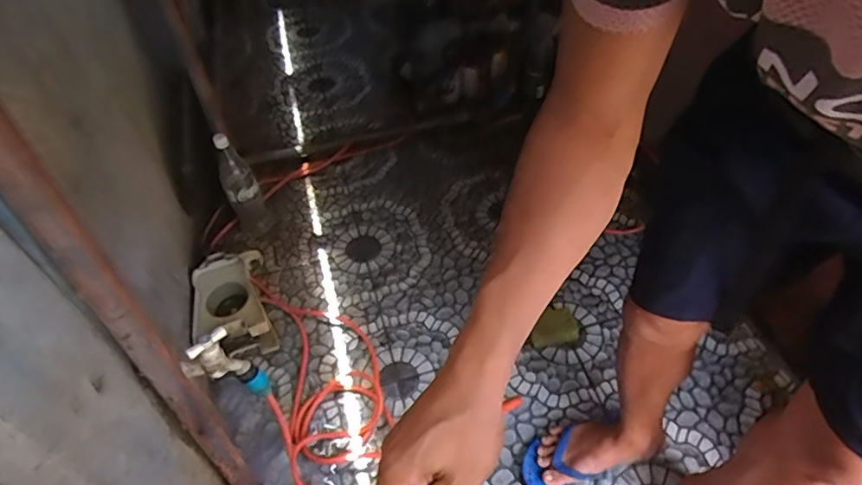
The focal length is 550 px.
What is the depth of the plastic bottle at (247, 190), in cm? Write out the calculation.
Opposite edges: (215, 133), (263, 233)
Real span ≈ 29.2 cm
Span in pixels = sqrt((263 - 215)^2 + (233 - 133)^2) = 111 px
Distance = focal length * real span / span in pixels = 550 * 29.2 / 111 = 144.7 cm
